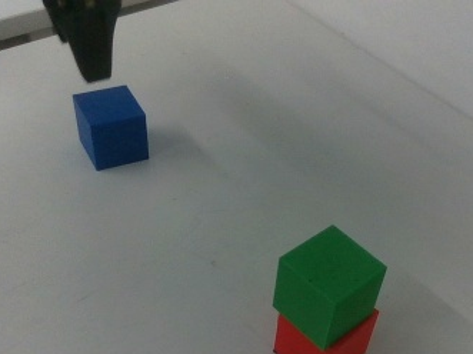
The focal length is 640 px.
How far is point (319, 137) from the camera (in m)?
0.663
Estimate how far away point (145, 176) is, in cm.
59.0
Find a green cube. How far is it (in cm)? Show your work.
Location: (330, 273)
Edge pixels: (291, 323), (359, 247)
Apparent size = sqrt((359 - 291)^2 + (323 - 247)^2) = 102 px
True size: about 6.7 cm
Depth = focal length * true size / apparent size = 640 * 6.7 / 102 = 42.0 cm
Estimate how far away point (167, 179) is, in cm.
59.0
